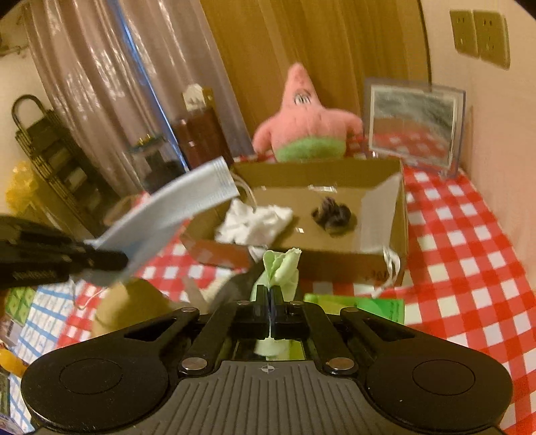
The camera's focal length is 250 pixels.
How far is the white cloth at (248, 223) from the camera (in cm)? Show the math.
Real span ≈ 10.0 cm
Opposite edges: (224, 219), (282, 230)
Span in pixels = √((282 - 224)² + (230 - 219)²) = 59 px
Distance = focal length · real span / span in pixels = 250 · 10.0 / 59 = 42.4 cm
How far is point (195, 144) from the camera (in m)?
0.52
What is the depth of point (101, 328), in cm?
20.2
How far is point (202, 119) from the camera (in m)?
0.49
